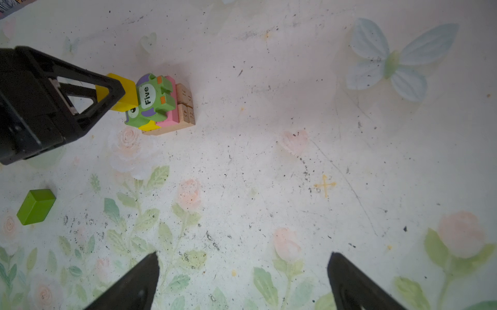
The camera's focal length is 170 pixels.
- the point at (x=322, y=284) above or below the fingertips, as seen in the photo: Below.
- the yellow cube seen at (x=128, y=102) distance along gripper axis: 15.6 cm.
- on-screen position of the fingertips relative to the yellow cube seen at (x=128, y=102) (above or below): Below.
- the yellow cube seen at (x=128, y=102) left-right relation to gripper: Left.
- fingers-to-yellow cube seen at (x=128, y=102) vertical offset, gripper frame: Up by 5.5 cm.
